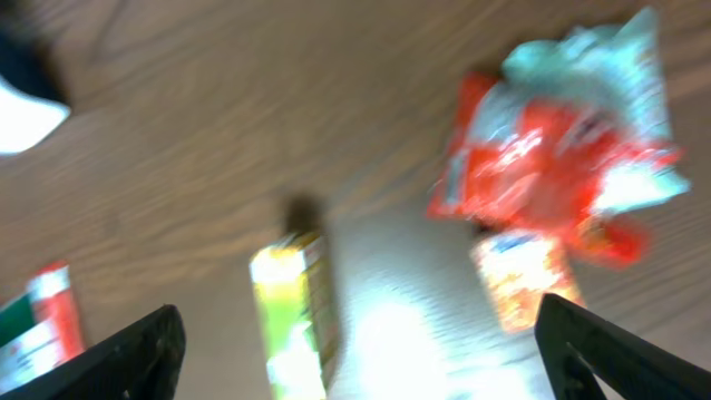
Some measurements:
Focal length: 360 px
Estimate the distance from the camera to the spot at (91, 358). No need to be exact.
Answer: ~7 cm
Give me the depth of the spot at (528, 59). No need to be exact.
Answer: ~26 cm
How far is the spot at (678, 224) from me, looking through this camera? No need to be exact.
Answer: ~26 cm
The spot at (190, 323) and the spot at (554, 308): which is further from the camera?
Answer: the spot at (190, 323)
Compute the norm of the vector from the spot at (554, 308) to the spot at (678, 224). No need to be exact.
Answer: ~25 cm
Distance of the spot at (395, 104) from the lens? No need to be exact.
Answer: ~30 cm
